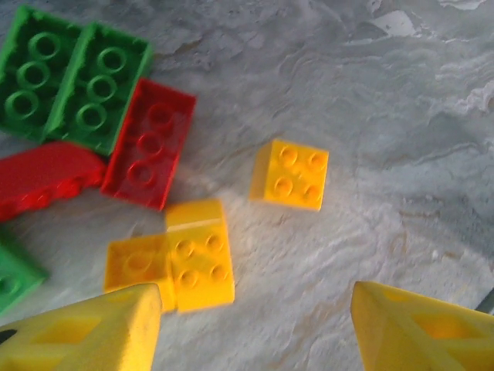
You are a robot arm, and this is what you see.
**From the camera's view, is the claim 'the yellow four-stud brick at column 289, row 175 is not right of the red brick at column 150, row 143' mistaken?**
yes

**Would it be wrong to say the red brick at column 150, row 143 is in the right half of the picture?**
yes

